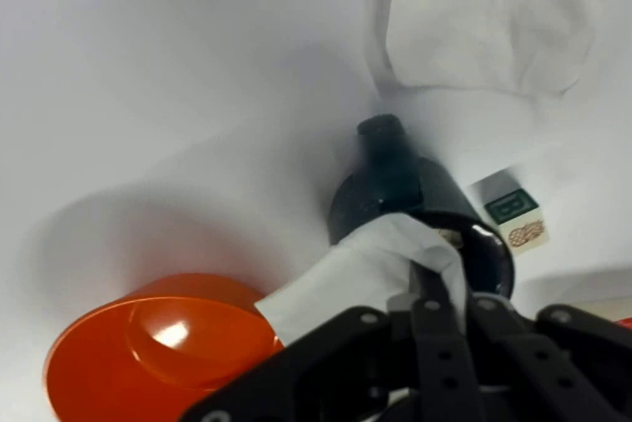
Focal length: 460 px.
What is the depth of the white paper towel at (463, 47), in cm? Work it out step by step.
True size ~ 12.5 cm
Endpoints: (386, 47), (590, 47)
Size in the image = 590 - 386 = 204 px
Distance from the camera = focal length * true size / size in the image = 460 * 12.5 / 204 = 28.2 cm
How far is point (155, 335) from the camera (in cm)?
36.6
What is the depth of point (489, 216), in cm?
32.7
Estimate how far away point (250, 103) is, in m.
0.28
